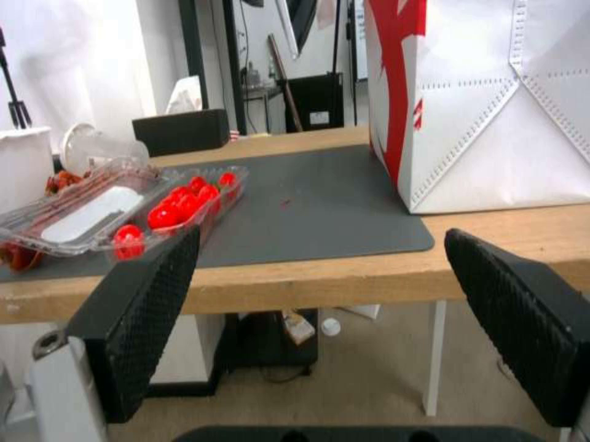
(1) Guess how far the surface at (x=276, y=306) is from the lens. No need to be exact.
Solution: 0.24 m.
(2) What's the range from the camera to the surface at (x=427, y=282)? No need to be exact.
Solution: About 0.23 m.
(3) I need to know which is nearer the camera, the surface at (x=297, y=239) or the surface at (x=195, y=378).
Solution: I'd say the surface at (x=297, y=239).
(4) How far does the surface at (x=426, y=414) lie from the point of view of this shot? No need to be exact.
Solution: Roughly 1.03 m from the viewpoint.
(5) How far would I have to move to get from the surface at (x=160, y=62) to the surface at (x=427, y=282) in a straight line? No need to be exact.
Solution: Just about 0.95 m.
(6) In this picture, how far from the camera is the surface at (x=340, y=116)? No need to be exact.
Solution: The surface at (x=340, y=116) sits about 2.74 m away.
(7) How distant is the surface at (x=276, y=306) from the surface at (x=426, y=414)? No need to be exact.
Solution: Best guess: 1.02 m.
